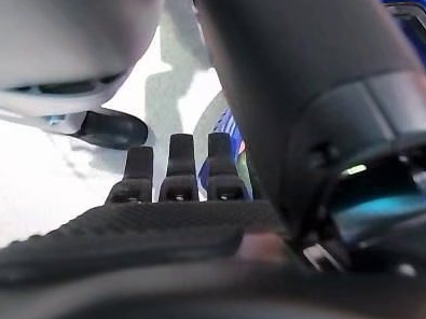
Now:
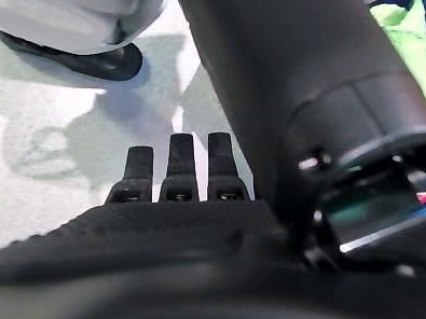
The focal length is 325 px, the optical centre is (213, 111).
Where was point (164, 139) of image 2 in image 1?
hidden
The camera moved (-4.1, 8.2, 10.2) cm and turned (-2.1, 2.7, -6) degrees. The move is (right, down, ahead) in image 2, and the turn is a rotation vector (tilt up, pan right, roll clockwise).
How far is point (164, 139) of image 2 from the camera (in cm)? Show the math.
In image 1: hidden, so can't triangulate
Depth by eye ≈ 51.0 cm
